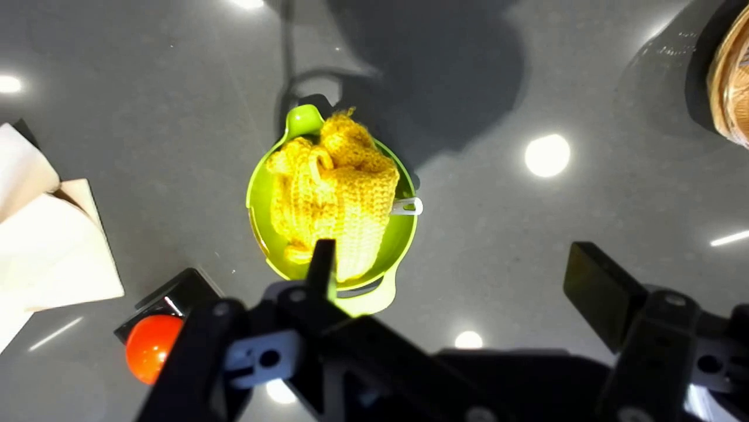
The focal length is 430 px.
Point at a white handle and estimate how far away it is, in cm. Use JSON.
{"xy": [409, 207], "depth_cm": 46.6}
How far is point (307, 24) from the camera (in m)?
0.498
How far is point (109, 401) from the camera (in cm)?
62.5
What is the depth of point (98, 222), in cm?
55.2
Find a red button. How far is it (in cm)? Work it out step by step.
Location: (153, 348)
Opposite edges: (133, 375), (163, 314)
Apparent span = √((163 - 133)² + (375 - 314)²) = 68 px
Actual span ≈ 7.4 cm
Depth = focal length × actual span / apparent span = 430 × 7.4 / 68 = 46.8 cm
